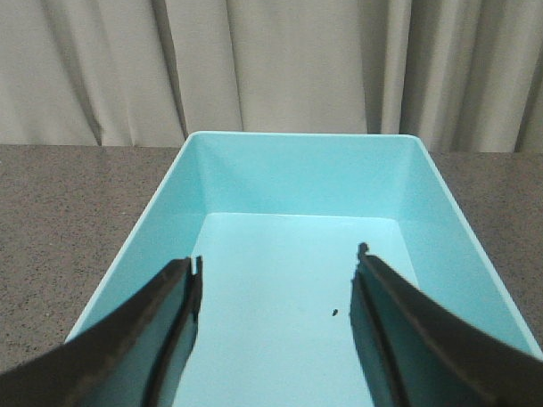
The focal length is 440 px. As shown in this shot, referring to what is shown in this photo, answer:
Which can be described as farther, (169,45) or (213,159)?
(169,45)

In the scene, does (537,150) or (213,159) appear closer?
(213,159)

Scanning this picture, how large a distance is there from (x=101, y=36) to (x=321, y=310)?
1.537 feet

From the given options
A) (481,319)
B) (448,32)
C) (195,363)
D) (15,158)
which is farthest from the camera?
(15,158)

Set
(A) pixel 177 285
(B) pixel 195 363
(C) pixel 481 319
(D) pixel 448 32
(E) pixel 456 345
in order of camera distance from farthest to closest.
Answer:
(D) pixel 448 32 → (B) pixel 195 363 → (C) pixel 481 319 → (A) pixel 177 285 → (E) pixel 456 345

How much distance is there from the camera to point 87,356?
0.234 ft

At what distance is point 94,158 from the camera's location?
0.642 meters

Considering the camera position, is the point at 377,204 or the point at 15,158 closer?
the point at 377,204

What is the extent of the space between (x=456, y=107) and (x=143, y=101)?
46.5 cm

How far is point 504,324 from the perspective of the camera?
0.252 m

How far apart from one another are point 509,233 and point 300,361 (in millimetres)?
286

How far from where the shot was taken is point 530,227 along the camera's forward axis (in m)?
0.488

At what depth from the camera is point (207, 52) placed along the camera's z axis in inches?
22.60

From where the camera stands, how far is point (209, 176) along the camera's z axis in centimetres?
48.4

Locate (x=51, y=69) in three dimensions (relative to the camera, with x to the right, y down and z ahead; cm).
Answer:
(-30.9, -18.9, 61.0)

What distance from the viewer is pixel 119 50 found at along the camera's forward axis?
0.581 meters

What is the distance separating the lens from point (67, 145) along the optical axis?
0.682 meters

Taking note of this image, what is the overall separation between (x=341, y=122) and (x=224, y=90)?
0.571 ft

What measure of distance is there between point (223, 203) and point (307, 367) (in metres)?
0.224

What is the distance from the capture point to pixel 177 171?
0.403 m

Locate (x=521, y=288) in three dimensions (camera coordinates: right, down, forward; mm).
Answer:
(228, 77, 407)

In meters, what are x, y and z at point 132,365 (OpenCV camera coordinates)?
(-0.024, 0.027, 0.076)

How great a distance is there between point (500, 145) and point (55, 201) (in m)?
0.622
